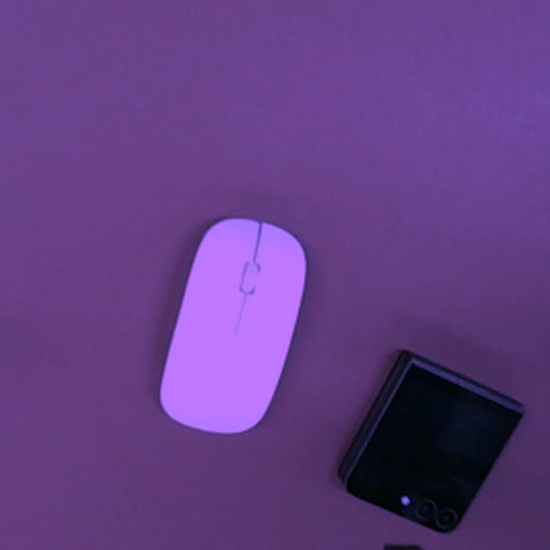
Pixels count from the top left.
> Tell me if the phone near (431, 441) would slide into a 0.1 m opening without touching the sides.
Yes.
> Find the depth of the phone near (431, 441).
About 0.411 m.
